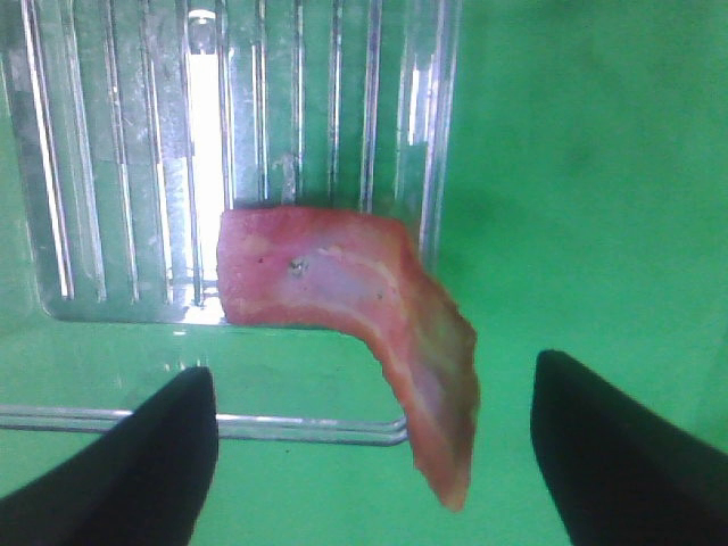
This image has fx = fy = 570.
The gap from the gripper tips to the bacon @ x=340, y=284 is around 67 mm.
